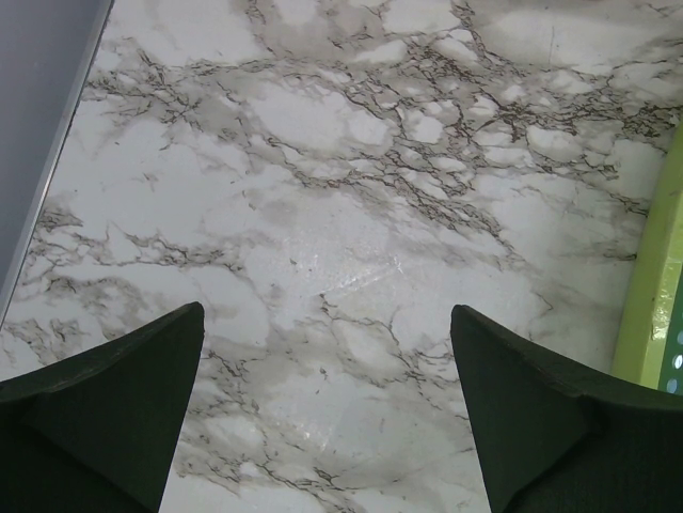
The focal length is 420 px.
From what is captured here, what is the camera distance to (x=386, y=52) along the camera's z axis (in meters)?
0.326

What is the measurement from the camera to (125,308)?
0.321 m

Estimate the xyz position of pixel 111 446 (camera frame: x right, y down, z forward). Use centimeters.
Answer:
(-5.1, 4.0, 9.0)

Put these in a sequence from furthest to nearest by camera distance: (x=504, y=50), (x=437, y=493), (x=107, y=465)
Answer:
(x=504, y=50), (x=437, y=493), (x=107, y=465)

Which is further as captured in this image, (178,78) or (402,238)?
(178,78)

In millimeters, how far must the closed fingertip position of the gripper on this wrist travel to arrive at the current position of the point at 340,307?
152

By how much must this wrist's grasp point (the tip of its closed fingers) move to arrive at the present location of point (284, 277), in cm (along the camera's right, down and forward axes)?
(-3.8, -0.7, 16.0)

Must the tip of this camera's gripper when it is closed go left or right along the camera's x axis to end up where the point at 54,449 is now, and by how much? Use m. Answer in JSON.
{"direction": "left", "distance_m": 0.044}

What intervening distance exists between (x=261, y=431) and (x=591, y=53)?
364 mm

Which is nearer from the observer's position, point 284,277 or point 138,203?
point 284,277

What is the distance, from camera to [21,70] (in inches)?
13.41

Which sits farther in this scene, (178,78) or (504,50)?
(178,78)

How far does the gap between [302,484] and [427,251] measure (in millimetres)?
184

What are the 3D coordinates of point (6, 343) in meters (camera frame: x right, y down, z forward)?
(-0.269, 0.065, 0.329)

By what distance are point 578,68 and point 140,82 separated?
0.348 m

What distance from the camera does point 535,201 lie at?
0.295 m

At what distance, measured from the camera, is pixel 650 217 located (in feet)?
0.864

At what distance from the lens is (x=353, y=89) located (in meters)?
0.324

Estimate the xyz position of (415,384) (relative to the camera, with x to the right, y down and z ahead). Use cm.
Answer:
(4.8, 8.4, 28.7)

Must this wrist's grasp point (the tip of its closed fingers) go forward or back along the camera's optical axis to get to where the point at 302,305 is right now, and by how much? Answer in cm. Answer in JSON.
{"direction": "forward", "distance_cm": 15.5}

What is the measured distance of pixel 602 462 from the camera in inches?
2.46

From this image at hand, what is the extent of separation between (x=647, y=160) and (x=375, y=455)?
278 millimetres

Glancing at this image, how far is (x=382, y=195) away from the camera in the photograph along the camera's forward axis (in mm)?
309

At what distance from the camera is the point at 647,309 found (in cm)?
21.4

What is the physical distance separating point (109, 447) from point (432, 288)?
235 millimetres

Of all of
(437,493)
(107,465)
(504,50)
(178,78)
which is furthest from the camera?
(178,78)

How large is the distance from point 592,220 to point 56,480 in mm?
317
